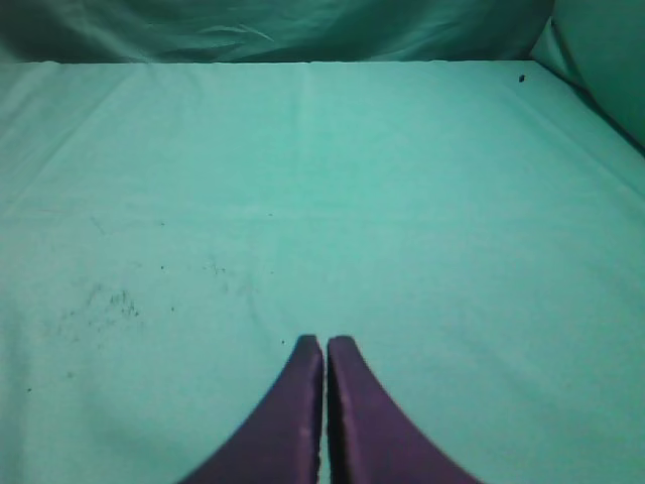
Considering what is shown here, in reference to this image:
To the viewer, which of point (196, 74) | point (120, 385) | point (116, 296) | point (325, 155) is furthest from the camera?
point (196, 74)

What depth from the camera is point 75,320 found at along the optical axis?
0.315 m

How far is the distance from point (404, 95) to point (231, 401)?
41.7 centimetres

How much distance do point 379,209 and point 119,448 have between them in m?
0.245

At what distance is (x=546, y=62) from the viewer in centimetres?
61.5

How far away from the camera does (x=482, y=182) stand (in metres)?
0.427

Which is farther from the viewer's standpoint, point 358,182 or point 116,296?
point 358,182

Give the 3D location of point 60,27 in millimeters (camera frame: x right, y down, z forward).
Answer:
(-375, -279, 709)

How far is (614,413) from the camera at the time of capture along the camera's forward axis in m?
0.255

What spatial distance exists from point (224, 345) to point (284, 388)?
0.219m

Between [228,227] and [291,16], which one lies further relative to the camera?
[291,16]

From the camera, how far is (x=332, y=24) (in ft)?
2.181

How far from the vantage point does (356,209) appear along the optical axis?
402 mm

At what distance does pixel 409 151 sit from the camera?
1.546 ft

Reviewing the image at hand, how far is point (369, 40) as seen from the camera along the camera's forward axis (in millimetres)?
669

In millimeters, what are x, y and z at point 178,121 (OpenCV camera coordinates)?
(-158, -111, 539)

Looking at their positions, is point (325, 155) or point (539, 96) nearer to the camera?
point (325, 155)

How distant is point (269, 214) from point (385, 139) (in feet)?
0.521

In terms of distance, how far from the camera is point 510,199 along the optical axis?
1.330 feet

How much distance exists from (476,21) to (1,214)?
57.0 cm

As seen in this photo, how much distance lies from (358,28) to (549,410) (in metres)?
0.544

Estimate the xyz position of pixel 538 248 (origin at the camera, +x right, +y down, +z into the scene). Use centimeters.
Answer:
(15.3, 1.8, 35.7)

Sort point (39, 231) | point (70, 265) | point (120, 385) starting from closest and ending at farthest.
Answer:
point (120, 385) < point (70, 265) < point (39, 231)
